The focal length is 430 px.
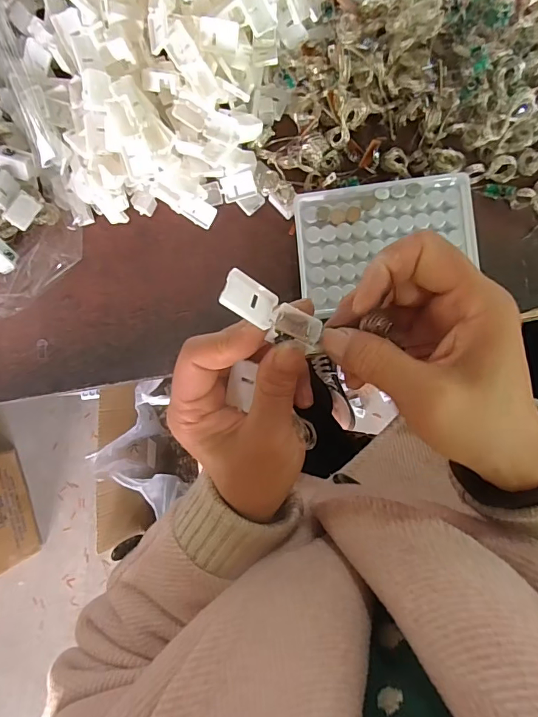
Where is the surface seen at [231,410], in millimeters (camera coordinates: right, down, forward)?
(-20, 28, 234)

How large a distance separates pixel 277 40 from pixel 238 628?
16.13 inches

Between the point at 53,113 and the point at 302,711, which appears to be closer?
the point at 302,711

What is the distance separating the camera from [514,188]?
330 mm

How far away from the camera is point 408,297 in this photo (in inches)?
8.32

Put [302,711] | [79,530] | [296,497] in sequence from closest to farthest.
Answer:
[302,711] → [296,497] → [79,530]

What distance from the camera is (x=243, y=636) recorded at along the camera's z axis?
0.216 metres

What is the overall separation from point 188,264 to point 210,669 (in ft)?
0.930

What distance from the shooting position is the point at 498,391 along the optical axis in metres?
0.185

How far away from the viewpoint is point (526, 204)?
33.5cm

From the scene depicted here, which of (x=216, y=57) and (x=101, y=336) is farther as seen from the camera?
(x=101, y=336)

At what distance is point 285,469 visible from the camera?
23.3 cm

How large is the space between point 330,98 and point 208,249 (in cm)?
15.2

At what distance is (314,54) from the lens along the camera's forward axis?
0.348 meters

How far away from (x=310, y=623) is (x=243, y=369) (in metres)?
0.130

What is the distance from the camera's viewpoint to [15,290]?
1.149 ft

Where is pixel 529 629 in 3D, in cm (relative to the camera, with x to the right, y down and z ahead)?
(10.1, 10.5, 16.8)

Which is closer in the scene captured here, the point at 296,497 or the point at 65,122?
the point at 296,497

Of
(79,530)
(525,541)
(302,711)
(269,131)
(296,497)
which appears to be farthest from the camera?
(79,530)

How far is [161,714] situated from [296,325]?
189mm

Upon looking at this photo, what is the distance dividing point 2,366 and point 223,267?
21.9 centimetres

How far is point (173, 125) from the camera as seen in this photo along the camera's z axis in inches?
13.93

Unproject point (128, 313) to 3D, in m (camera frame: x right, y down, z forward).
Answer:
(-0.121, -0.039, 0.373)
